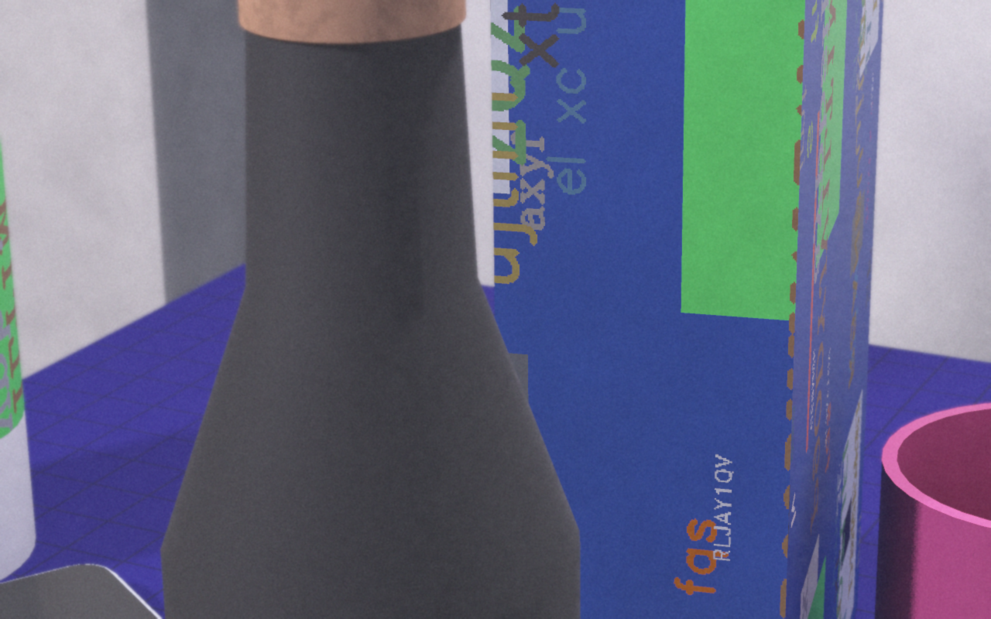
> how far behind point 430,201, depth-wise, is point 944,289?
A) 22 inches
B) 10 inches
A
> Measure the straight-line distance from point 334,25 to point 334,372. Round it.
2 inches
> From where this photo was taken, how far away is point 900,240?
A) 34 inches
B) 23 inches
A
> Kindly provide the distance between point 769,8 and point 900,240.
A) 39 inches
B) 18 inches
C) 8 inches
B
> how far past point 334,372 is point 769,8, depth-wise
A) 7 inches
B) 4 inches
B
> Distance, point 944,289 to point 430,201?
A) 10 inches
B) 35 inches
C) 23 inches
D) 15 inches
C
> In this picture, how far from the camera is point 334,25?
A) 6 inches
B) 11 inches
B
